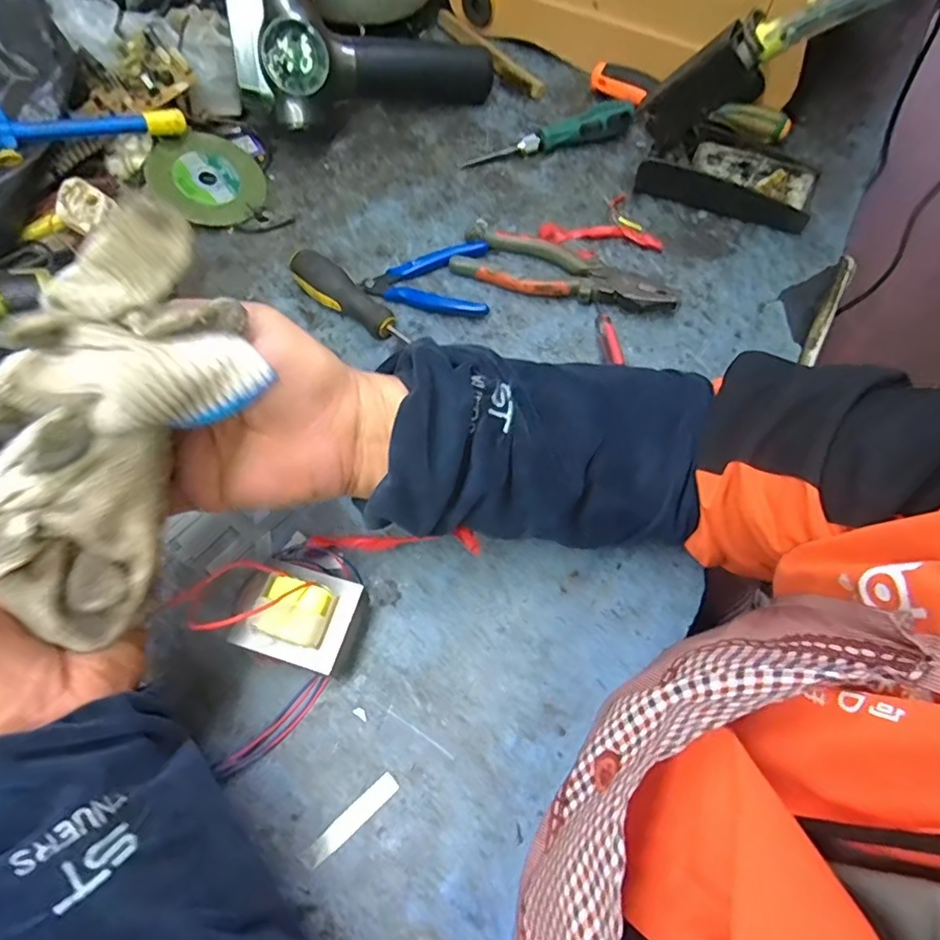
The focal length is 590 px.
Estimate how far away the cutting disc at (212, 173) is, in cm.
55.5
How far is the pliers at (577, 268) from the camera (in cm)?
51.4
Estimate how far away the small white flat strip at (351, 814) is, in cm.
34.7
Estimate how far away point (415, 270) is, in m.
0.51
